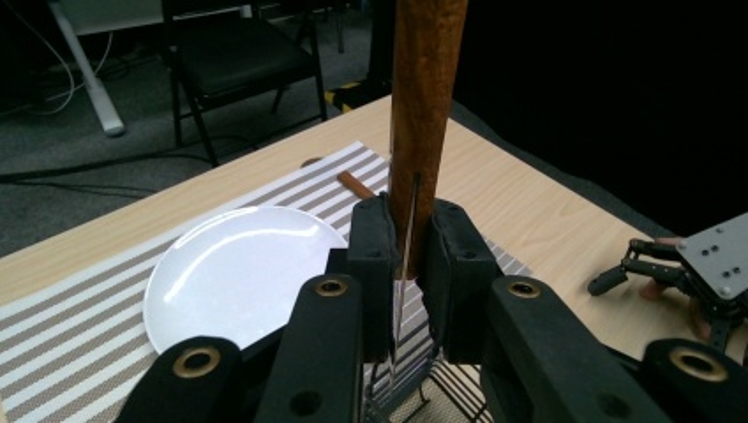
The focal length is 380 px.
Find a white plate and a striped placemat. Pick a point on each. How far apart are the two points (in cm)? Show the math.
White plate: at (230, 275), depth ≈ 38.6 cm
Striped placemat: at (76, 349), depth ≈ 33.0 cm
Difference in the image plane ≈ 12.6 cm
Depth difference = 38.6 - 33.0 = 5.6 cm
Straight-line distance = √(difference in the image plane² + depth difference²) = √(12.6² + 5.6²) = 13.8 cm
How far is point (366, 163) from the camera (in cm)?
53.2
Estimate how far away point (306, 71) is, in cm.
119.8
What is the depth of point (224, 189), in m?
0.479
